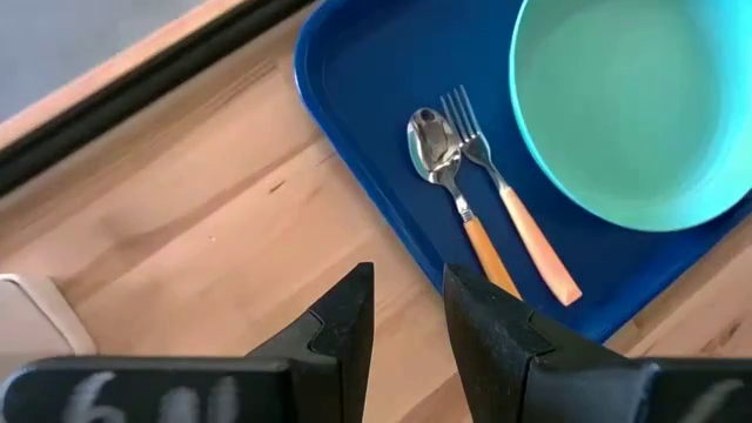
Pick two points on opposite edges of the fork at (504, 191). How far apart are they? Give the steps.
Physical span ~ 20.5 cm
Endpoints: (448, 93), (569, 304)
Apparent span = sqrt((569 - 448)**2 + (304 - 93)**2) = 243 px
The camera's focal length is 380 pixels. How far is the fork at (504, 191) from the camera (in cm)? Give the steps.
Depth = focal length * physical span / apparent span = 380 * 20.5 / 243 = 32.1 cm
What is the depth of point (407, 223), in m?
0.30
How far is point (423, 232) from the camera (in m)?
0.32
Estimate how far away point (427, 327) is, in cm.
31.7
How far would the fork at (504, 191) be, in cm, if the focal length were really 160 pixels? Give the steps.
Depth = focal length * physical span / apparent span = 160 * 20.5 / 243 = 13.5 cm
